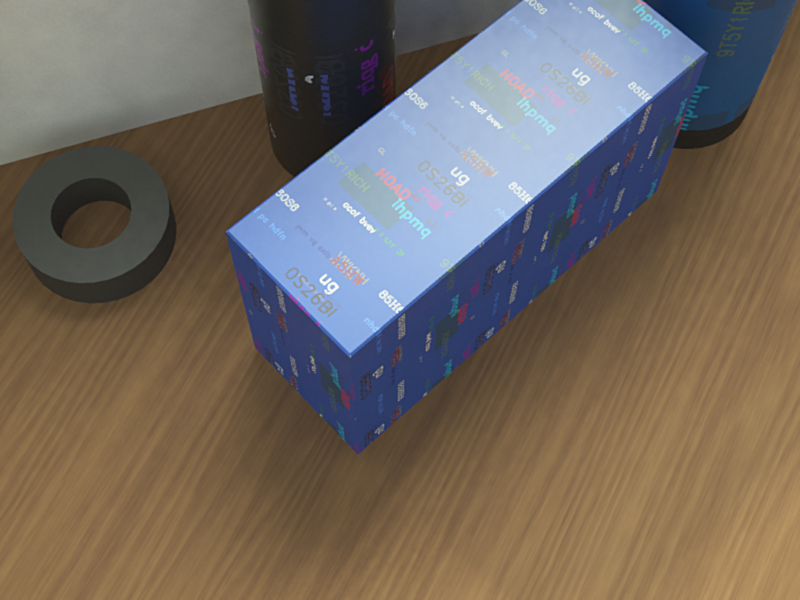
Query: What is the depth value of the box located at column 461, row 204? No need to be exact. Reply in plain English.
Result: The box located at column 461, row 204 has a depth from the camera of 424 millimeters.
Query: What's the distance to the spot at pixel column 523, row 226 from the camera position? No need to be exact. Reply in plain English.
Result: The spot at pixel column 523, row 226 appears at a camera distance of 437 millimeters.
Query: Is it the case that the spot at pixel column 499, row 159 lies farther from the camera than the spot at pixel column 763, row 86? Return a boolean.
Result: false
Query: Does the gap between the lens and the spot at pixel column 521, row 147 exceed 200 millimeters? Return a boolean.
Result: true
